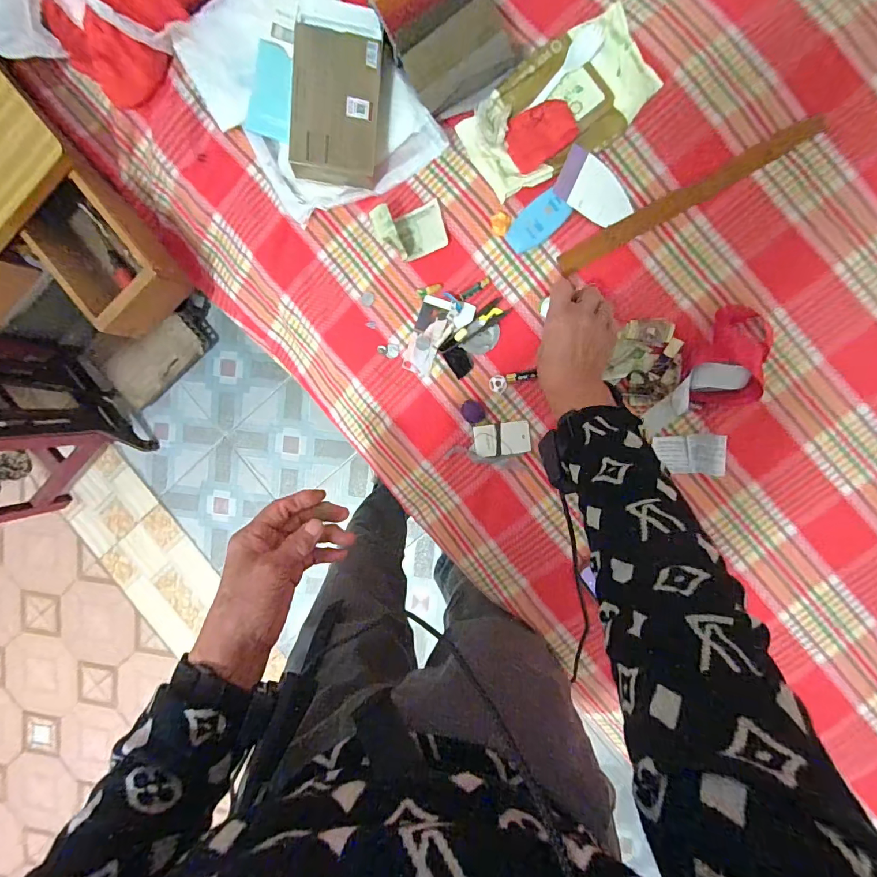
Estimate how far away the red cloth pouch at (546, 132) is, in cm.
51.4
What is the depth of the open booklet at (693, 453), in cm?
52.7
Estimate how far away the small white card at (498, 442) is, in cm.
56.1
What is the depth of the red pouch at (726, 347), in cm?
50.5
